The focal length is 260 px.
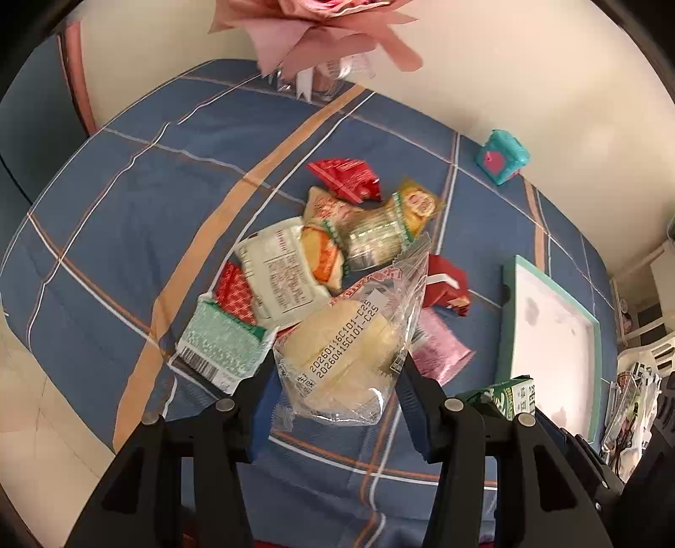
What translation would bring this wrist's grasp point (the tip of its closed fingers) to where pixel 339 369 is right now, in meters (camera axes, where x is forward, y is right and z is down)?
(-0.028, 0.002, -0.002)

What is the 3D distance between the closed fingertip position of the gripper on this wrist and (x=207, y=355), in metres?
0.118

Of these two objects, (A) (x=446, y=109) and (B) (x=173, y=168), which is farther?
(A) (x=446, y=109)

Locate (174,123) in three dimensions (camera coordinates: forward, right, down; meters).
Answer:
(0.326, -0.292, -0.299)

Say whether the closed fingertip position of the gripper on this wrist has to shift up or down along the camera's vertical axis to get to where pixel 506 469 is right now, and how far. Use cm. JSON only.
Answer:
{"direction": "down", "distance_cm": 2.1}

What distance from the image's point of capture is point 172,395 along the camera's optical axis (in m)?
0.177

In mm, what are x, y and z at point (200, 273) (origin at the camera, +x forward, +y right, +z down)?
(234, -135, -16)

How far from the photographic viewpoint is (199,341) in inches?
7.31

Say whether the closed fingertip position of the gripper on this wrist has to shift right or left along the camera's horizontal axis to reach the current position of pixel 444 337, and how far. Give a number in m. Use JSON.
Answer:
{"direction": "right", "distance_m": 0.099}

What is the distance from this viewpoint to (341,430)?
20.3cm

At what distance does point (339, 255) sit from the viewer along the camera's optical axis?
0.254 metres

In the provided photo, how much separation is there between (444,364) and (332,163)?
25.7cm

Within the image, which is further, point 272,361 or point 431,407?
point 272,361

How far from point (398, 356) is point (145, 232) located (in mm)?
292

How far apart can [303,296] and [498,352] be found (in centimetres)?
25.5

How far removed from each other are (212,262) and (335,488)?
24.4 cm

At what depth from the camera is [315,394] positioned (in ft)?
0.332

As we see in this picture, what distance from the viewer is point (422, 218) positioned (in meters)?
0.291

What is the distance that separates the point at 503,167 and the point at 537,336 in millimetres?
323

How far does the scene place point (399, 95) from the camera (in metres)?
0.438

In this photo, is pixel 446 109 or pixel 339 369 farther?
pixel 446 109

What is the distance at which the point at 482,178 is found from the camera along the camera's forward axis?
1.454 feet

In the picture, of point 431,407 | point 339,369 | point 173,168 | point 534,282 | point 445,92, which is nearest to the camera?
point 431,407

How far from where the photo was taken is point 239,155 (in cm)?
31.7

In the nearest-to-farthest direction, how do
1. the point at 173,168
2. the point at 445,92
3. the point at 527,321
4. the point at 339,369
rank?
1. the point at 339,369
2. the point at 173,168
3. the point at 527,321
4. the point at 445,92

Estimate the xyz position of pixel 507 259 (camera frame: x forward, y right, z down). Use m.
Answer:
(0.367, 0.291, -0.050)

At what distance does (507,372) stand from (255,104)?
60.6 cm
